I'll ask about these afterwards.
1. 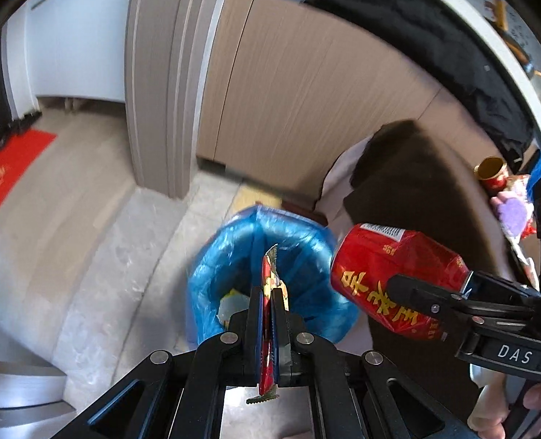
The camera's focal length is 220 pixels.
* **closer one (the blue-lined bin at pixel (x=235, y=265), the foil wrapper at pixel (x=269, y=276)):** the foil wrapper
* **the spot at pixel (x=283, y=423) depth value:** 38.2 cm
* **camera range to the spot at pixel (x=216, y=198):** 70.0 cm
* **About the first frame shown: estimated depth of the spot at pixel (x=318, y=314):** 31.5 cm
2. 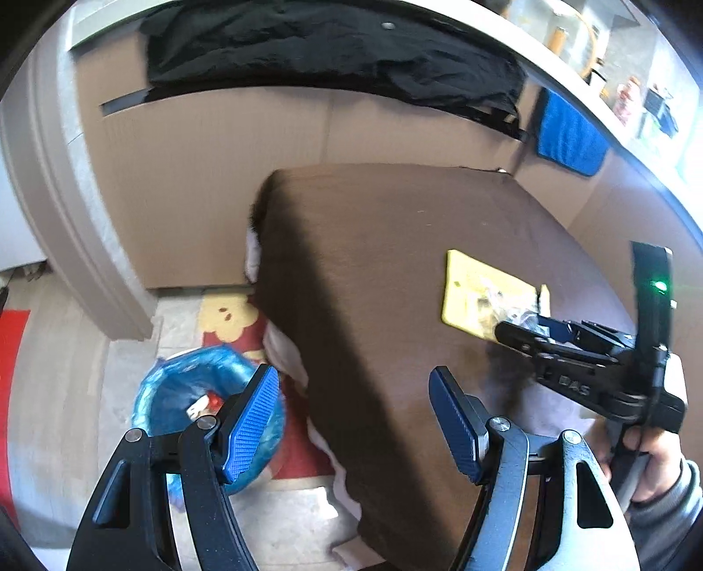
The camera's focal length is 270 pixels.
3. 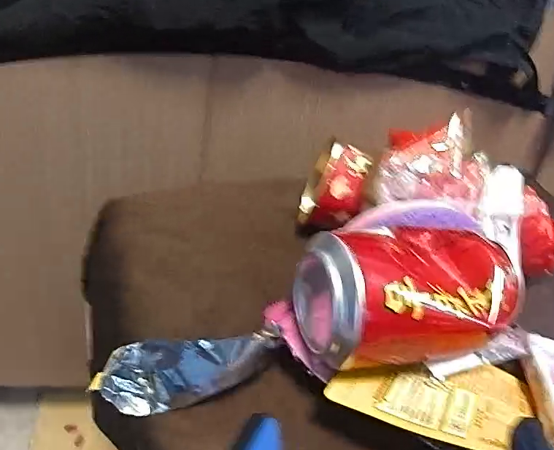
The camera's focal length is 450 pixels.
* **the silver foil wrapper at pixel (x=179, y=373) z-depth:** 19.6 cm
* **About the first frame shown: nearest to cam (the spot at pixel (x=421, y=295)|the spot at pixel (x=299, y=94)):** the spot at pixel (x=421, y=295)
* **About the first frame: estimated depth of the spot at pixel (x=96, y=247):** 47.3 cm
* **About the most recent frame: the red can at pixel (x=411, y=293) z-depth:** 18.5 cm
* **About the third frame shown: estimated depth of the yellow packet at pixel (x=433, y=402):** 18.5 cm
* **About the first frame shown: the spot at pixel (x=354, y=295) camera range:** 14.8 cm
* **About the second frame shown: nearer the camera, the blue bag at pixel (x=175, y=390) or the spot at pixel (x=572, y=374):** the spot at pixel (x=572, y=374)
